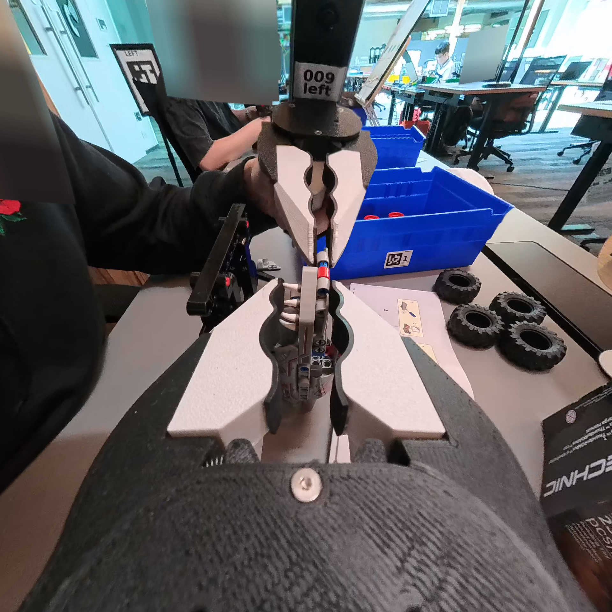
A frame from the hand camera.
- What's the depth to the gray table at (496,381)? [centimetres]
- 27.2 cm
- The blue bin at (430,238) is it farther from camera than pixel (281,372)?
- yes
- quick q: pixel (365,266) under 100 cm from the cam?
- yes
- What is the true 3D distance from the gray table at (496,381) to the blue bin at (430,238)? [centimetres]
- 20.4 cm
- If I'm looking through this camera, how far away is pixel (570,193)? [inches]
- 70.8 in
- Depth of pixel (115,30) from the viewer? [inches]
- 143.0 in
